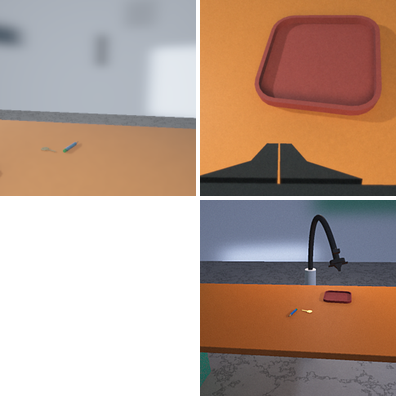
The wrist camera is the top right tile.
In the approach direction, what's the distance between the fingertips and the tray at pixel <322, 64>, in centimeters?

Something like 17.7 cm.

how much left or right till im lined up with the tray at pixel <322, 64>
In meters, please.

Estimate: 0.059 m right.

